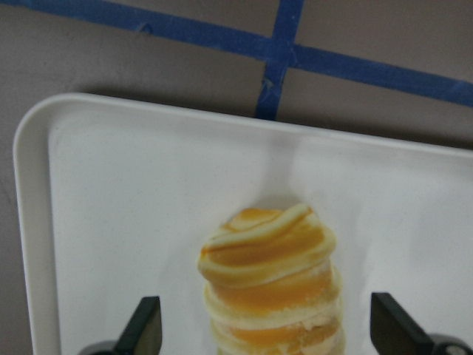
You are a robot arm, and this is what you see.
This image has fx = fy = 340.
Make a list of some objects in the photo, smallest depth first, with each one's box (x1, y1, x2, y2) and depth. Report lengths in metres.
- blue tape: [255, 0, 304, 121], 0.145 m
- spiral cream pastry: [198, 203, 344, 355], 0.148 m
- blue tape: [0, 0, 273, 61], 0.150 m
- blue tape: [290, 45, 473, 107], 0.151 m
- white tray: [14, 94, 473, 355], 0.178 m

